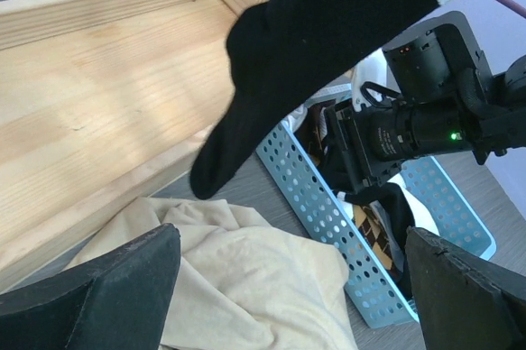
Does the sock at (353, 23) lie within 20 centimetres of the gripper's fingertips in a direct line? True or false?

True

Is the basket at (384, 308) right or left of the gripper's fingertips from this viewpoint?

Right

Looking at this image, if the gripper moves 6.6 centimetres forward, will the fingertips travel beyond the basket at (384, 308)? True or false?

False

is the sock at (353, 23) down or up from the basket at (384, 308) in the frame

Up

